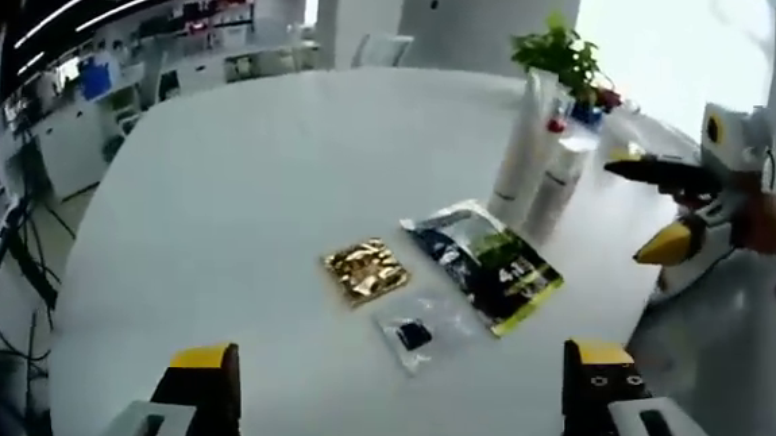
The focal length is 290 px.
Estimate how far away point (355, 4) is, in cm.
208.5
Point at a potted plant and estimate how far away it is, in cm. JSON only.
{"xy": [558, 50], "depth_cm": 77.3}
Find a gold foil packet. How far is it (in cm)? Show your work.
Pixel: (366, 269)
Edges: (337, 283), (394, 257)
Apparent span = √((394 − 337)² + (283 − 257)²) = 63 px
Actual span ≈ 6.2 cm
Distance from the camera = focal length × actual span ÷ apparent span = 290 × 6.2 ÷ 63 = 28.5 cm
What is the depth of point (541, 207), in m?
0.305
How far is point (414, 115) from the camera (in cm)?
62.4
